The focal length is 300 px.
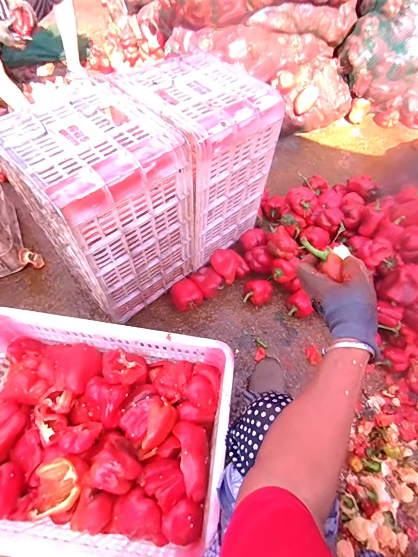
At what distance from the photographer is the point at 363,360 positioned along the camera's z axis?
0.348 metres

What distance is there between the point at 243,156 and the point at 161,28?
4.469 feet

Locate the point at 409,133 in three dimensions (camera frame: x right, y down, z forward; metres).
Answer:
(1.073, -0.778, 1.607)

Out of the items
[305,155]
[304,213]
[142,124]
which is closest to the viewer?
[142,124]

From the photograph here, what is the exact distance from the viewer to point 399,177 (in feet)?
3.690

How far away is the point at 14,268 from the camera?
3.272ft

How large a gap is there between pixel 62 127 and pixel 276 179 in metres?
0.976

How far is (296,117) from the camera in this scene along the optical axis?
1395mm

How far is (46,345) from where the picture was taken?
0.725 m

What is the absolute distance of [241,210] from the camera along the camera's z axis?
952mm

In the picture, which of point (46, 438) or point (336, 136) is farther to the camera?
point (336, 136)

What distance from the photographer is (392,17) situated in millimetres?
1424

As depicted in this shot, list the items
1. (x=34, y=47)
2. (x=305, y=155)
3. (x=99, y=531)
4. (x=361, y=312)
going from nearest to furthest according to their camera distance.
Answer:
(x=361, y=312) → (x=99, y=531) → (x=305, y=155) → (x=34, y=47)

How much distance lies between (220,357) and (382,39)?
1.720 meters

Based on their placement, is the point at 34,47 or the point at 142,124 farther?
the point at 34,47

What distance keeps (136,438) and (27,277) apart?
0.715 metres

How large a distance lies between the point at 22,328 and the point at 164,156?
48.5cm

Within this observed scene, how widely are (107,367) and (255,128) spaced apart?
0.626 metres

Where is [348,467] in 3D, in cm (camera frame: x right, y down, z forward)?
(34.9, 47.4, 75.4)

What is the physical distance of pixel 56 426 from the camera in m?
0.572

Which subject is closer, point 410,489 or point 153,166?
point 153,166

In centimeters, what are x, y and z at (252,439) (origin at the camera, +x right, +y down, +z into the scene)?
(5.2, 19.6, 36.4)

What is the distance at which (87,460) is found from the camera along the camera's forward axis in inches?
21.58
